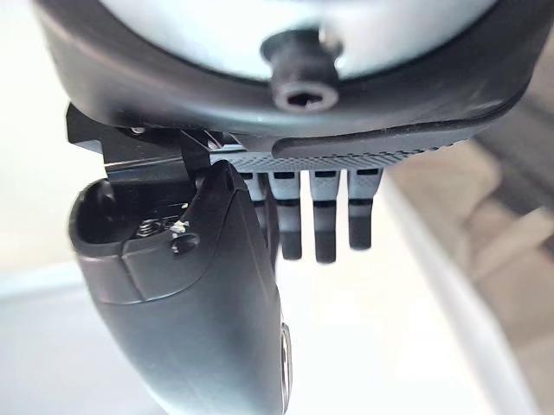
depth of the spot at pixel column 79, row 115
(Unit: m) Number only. 0.058
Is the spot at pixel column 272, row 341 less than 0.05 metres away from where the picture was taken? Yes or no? No.
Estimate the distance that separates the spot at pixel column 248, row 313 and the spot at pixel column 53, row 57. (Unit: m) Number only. 0.064
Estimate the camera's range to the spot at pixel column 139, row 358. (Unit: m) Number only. 0.053
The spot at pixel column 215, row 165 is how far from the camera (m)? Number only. 0.063
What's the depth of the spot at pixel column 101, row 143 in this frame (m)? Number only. 0.055
